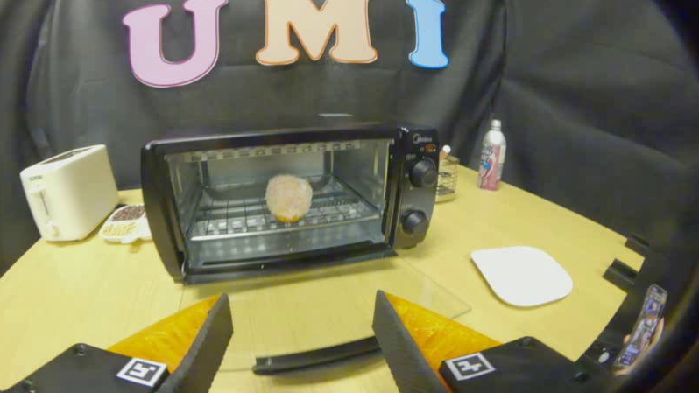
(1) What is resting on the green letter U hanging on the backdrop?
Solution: The letter U is pink.
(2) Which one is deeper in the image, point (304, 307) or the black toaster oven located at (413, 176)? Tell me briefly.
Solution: The black toaster oven located at (413, 176) is more distant.
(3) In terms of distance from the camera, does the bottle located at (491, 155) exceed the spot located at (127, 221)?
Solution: yep
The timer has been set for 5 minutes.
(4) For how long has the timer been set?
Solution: The timer has been set for 5 minutes.
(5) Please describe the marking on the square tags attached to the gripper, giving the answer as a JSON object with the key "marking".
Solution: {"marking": "black-and-white blocky code"}
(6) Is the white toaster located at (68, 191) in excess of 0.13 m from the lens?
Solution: yep
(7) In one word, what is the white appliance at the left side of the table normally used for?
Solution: Toasting
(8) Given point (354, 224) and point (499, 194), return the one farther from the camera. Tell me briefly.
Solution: Farther: point (499, 194)
